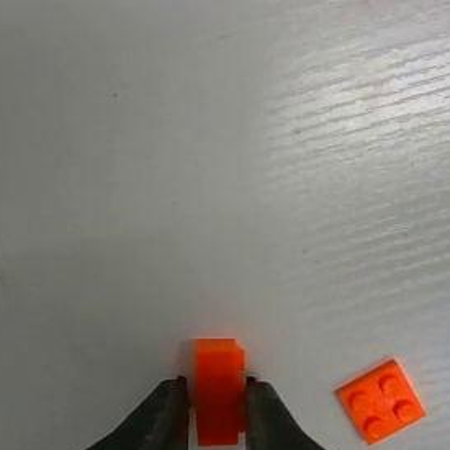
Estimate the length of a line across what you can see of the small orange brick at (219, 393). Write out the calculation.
Physical size: about 2.6 cm
Opposite edges: (219, 339), (219, 445)
Size in pixels = 445 - 339 = 106 px
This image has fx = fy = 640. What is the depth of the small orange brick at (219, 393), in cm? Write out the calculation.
Depth = focal length * physical size / size in pixels = 640 * 2.6 / 106 = 15.7 cm
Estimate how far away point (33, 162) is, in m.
0.134
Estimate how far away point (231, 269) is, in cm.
14.3
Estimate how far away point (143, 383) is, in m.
0.150
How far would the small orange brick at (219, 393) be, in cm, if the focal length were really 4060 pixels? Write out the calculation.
Depth = focal length * physical size / size in pixels = 4060 * 2.6 / 106 = 99.6 cm
